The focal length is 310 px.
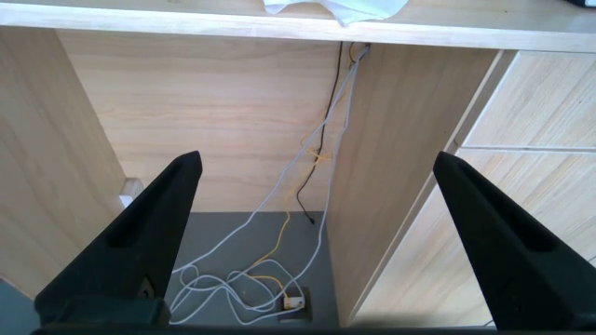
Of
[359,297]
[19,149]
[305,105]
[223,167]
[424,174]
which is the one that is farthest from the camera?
[223,167]

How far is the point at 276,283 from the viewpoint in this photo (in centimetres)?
109.8

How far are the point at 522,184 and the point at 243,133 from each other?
2.427ft

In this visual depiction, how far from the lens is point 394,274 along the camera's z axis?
665 mm

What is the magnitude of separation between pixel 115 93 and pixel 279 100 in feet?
1.49

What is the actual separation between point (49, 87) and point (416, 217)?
33.39 inches

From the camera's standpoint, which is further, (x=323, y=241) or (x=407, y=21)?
(x=323, y=241)

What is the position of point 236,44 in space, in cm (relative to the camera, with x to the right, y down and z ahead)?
(-16.2, -33.0, 77.7)

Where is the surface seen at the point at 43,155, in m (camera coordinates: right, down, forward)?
(-0.583, -0.046, 0.701)

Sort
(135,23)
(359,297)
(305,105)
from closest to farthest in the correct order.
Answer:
(135,23) → (359,297) → (305,105)

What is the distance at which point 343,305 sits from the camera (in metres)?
0.98

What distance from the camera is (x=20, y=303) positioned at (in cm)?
66.6

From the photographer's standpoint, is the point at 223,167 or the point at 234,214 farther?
the point at 234,214

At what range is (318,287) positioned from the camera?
43.31 inches

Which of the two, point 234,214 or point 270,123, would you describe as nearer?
point 270,123

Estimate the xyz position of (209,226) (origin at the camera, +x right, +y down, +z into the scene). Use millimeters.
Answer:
(-357, 200, 1219)

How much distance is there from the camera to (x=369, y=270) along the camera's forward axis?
2.390ft

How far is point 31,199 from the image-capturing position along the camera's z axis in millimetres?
669

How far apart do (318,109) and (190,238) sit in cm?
69.7

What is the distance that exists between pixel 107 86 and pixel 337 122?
0.65 m

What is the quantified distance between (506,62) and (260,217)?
3.445ft

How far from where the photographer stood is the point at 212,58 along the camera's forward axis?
798 mm

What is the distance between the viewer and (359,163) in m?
0.80
